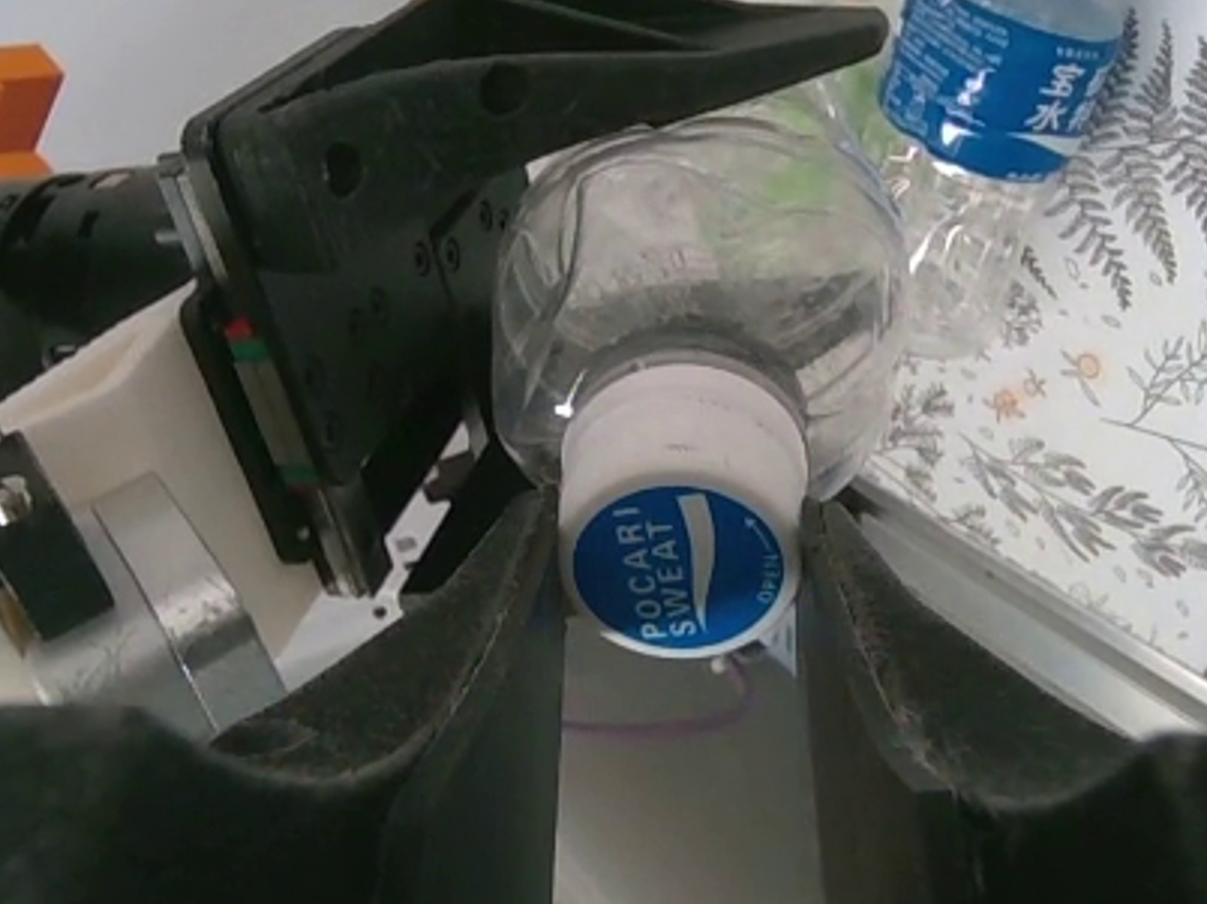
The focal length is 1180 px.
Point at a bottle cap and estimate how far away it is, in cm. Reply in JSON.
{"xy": [686, 458], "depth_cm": 13.7}
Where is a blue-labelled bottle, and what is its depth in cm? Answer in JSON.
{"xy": [1013, 16], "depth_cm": 32.5}
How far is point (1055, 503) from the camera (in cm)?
42.3
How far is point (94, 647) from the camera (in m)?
0.130
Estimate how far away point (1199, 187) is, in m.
0.348
